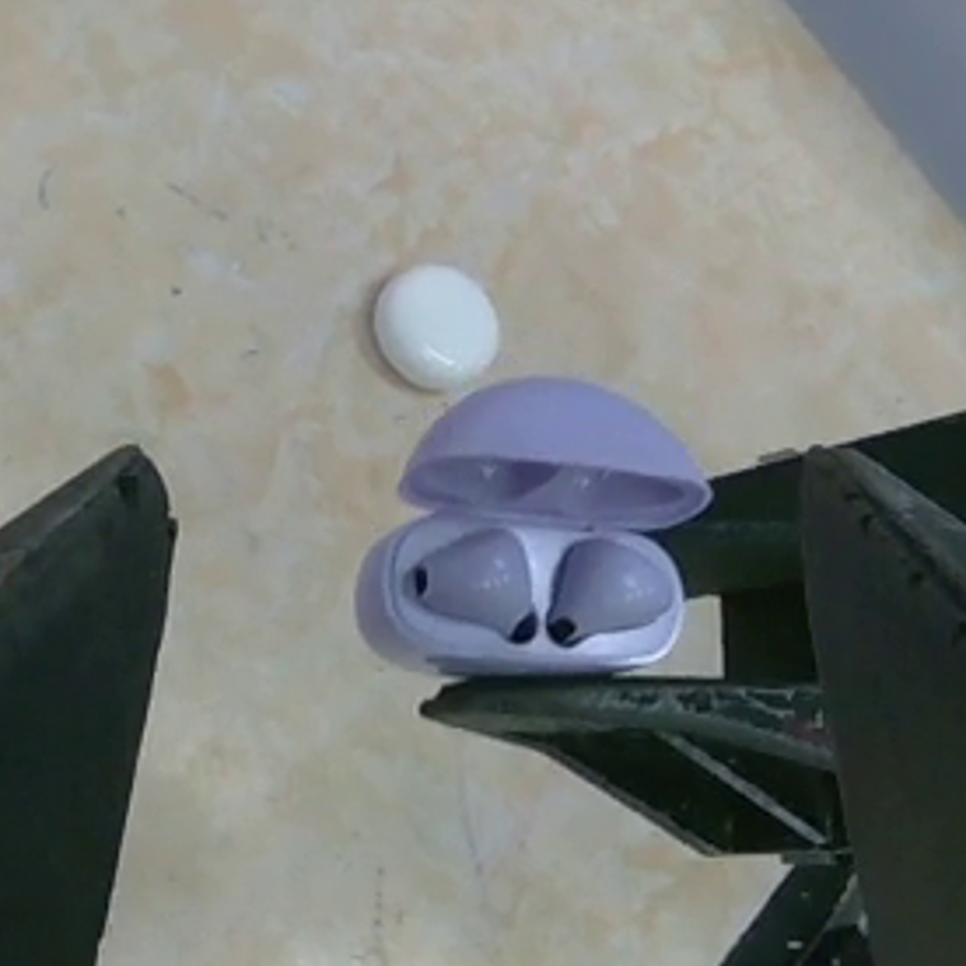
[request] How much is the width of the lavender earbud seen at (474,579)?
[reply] ~1.6 centimeters.
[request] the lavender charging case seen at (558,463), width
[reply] ~4.0 centimeters.
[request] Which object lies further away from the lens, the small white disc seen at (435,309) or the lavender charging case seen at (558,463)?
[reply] The small white disc.
